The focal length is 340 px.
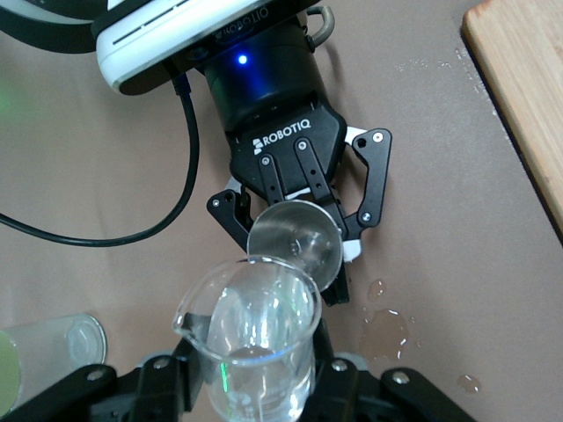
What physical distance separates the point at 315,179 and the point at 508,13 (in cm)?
17.9

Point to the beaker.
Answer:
(256, 338)

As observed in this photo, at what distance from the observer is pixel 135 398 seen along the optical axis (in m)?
0.09

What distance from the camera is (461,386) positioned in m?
0.23

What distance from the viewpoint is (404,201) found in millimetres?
256

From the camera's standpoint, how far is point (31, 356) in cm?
29.1

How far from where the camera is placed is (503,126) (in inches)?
9.33

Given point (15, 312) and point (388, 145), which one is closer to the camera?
point (388, 145)

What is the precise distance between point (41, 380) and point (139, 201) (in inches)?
7.10

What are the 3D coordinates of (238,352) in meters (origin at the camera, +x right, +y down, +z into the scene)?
(-0.018, 0.056, 0.136)

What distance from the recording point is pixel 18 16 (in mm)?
195

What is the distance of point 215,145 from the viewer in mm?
324

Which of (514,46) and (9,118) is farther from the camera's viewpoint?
(9,118)

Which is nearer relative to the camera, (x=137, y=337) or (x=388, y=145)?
(x=388, y=145)

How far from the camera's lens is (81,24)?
0.20m

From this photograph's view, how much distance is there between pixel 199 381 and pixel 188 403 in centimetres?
1.3

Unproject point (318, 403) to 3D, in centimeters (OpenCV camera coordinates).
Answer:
(0.9, 5.0, 8.9)

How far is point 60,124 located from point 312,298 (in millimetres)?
415
